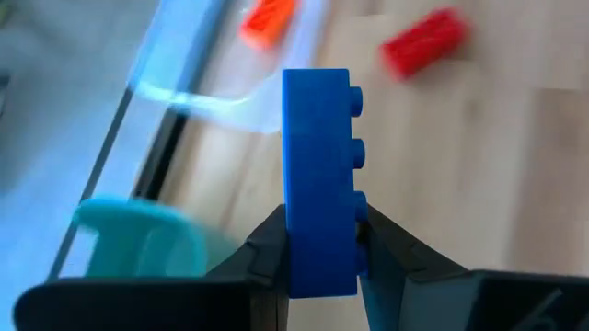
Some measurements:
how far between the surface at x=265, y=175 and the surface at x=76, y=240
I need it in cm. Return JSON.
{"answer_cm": 165.1}

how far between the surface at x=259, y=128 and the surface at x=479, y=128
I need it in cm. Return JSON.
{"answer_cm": 19.6}

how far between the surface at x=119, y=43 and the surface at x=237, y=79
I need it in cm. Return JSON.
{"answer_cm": 187.0}

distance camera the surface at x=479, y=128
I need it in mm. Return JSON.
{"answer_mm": 236}

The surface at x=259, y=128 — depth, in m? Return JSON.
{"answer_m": 0.305}

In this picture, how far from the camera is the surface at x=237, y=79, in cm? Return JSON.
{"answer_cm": 33.0}

